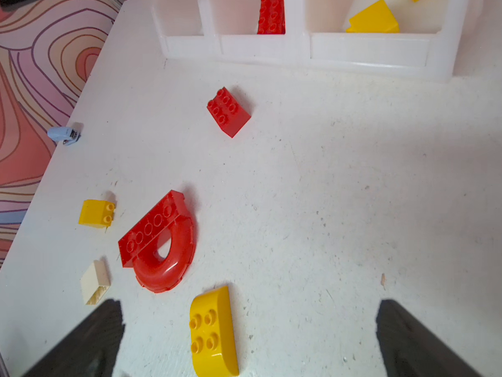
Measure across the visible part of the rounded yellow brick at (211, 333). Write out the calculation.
Real span ≈ 3.7 cm
Edge pixels: (191, 336), (233, 331)
Span in pixels = √((233 - 191)² + (336 - 331)²) = 42 px
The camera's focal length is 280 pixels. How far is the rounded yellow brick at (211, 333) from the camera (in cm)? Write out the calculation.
Distance from the camera = focal length × real span / span in pixels = 280 × 3.7 / 42 = 24.7 cm
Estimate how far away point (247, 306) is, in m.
0.243
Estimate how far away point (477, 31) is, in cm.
21.4
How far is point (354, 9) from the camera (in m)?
0.282
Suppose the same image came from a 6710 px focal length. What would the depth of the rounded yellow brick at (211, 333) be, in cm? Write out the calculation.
Distance from the camera = focal length × real span / span in pixels = 6710 × 3.7 / 42 = 591.1 cm
